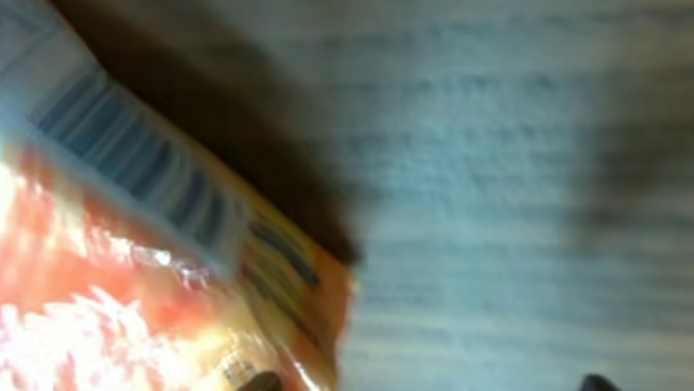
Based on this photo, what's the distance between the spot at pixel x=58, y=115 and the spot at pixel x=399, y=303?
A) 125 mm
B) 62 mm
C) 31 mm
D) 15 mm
B
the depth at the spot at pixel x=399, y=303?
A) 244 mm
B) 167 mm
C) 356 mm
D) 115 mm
D
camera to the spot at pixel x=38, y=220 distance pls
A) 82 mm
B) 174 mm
A
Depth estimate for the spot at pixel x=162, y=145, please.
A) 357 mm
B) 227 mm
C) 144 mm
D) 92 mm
D
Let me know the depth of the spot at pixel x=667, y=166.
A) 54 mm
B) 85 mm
B
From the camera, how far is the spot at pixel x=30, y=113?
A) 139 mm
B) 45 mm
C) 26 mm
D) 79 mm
D
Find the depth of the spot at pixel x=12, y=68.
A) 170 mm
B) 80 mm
B
